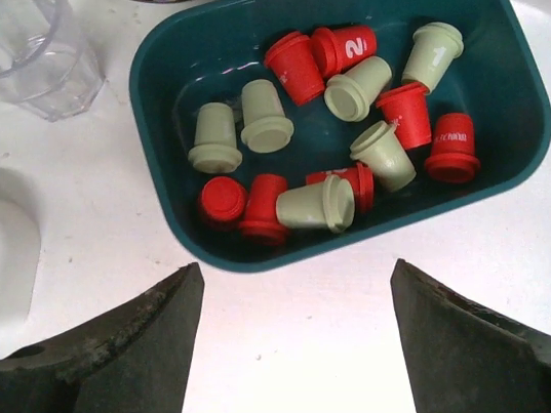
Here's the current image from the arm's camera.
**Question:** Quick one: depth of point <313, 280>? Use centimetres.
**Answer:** About 29.0 centimetres

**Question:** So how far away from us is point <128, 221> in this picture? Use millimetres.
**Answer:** About 288 millimetres

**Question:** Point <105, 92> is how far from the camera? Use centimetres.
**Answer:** About 29.9 centimetres

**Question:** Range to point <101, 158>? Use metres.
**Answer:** About 0.292 metres

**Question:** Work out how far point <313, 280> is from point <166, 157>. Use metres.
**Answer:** About 0.133 metres

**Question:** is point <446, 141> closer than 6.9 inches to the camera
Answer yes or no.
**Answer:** No

